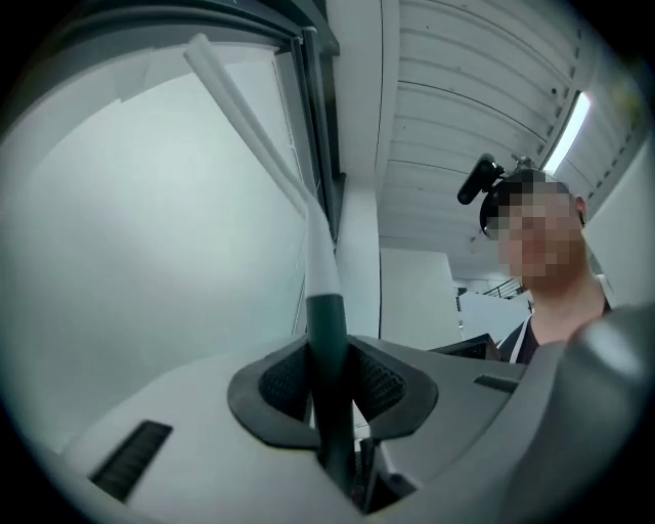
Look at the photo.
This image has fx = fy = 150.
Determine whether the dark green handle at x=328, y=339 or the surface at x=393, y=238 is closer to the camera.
dark green handle at x=328, y=339
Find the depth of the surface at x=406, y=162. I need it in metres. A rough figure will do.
1.2
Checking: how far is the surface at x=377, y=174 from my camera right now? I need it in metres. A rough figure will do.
1.2
